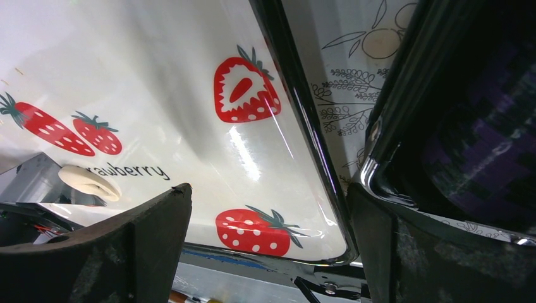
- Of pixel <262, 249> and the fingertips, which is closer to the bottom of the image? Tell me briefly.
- Pixel <262, 249> is nearer the bottom of the image than the fingertips.
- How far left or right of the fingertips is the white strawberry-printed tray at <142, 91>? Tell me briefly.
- From here, 6.2 cm left.
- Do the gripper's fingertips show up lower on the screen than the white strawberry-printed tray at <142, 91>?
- Yes.
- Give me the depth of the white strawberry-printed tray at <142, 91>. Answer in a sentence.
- I'd say 13.3 cm.
